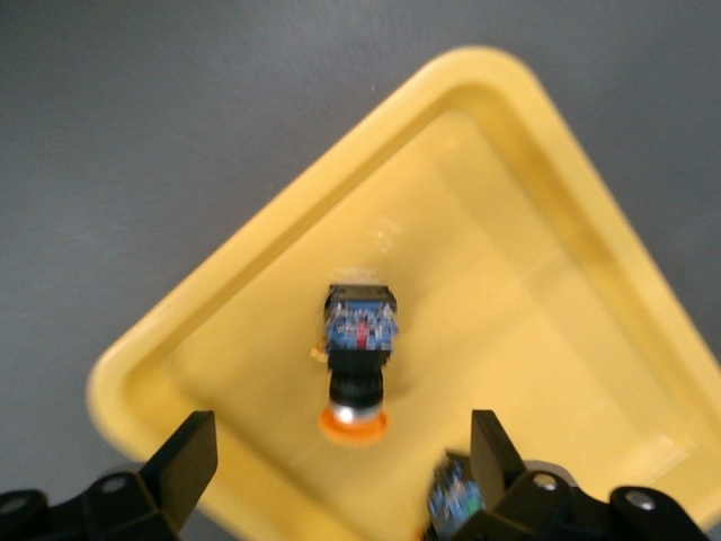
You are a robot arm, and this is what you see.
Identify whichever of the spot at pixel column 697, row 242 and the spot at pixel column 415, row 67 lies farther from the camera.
spot at pixel column 697, row 242
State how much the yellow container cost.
I can't tell its price from the photo.
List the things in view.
A yellow tray, two small black-and-blue devices, and black gripper fingers.
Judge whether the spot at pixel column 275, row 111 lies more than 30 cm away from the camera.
No
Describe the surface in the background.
A plain dark grey surface.
